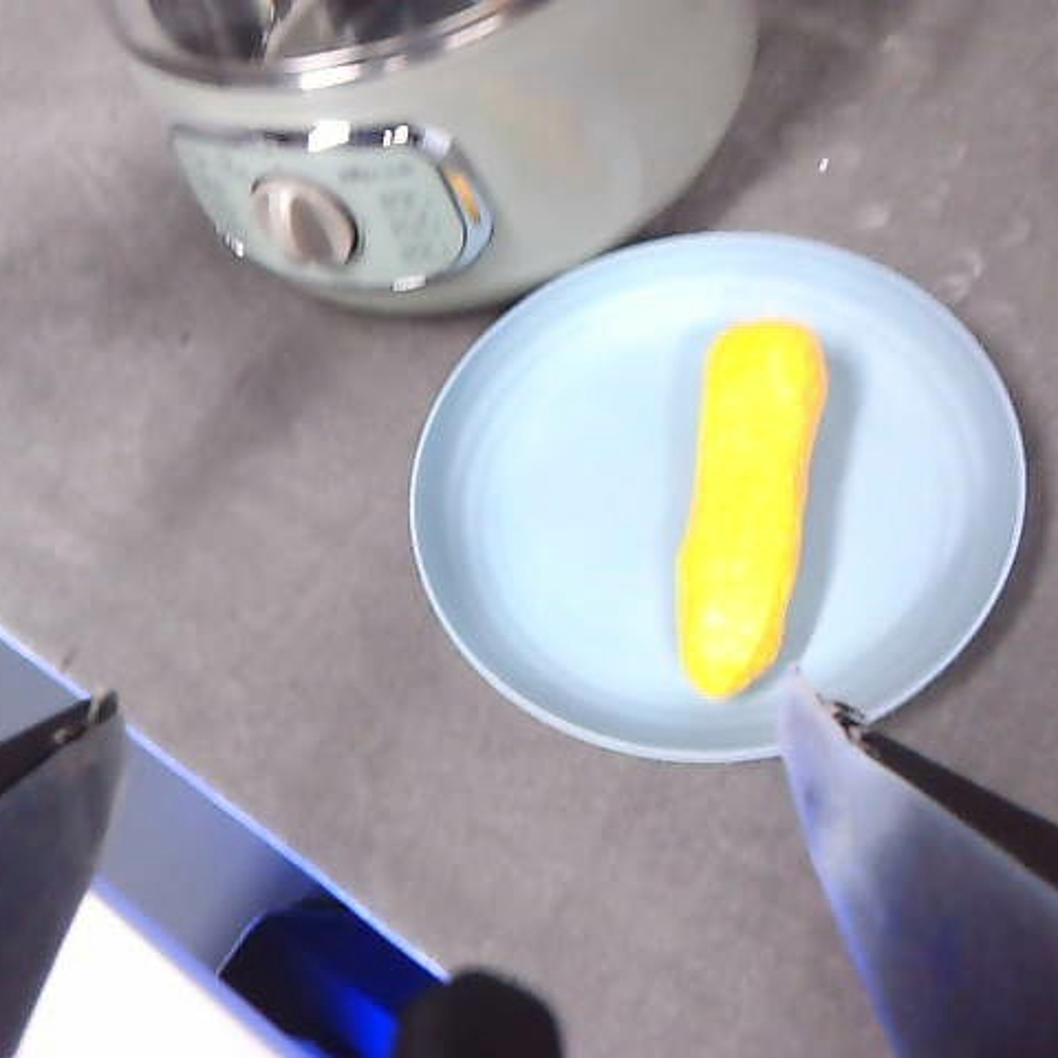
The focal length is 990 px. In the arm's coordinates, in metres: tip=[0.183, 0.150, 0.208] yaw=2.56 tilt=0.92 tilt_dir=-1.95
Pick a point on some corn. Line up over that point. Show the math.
Corn: at (748, 505)
Where the gripper would land: (617, 930)
Gap right in the picture ≈ 0.053 m
Gap up in the picture ≈ 0.118 m
Picture right, in the arm's axes = (cos(yaw), sin(yaw)) = (cos(2.56), sin(2.56)) = (-0.836, 0.549)
Picture up, in the arm's axes = (-sin(yaw), cos(yaw)) = (-0.549, -0.836)
Move = gap right × picture right + gap up × picture up = 0.053 × (-0.836, 0.549) + 0.118 × (-0.549, -0.836) = (-0.109, -0.070) m
Goal = tip + move = (0.183, 0.150) + (-0.109, -0.070) = (0.074, 0.080) m
Distance to move = √((-0.109)² + (-0.070)²) = 0.130 m
Lined up before the move (within 0.02 m)? 0.130 ≥ 0.02, so no
